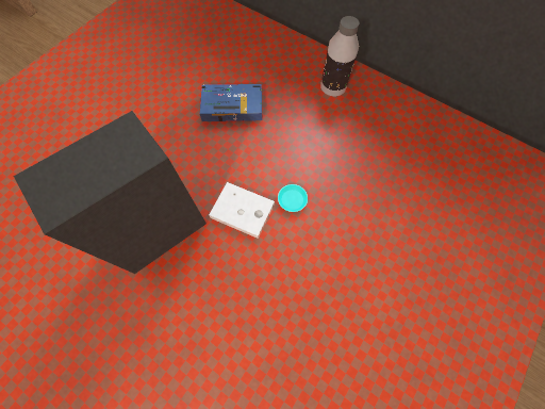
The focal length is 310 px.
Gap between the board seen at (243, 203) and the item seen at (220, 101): 5 inches
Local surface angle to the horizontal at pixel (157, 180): 90 degrees
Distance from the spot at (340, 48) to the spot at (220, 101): 9 inches
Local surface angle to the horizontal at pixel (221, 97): 0 degrees
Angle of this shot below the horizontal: 67 degrees
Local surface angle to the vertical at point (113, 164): 90 degrees
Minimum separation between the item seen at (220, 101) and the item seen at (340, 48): 5 inches
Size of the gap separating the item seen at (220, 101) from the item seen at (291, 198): 6 inches
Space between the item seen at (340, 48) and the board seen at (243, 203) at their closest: 10 inches
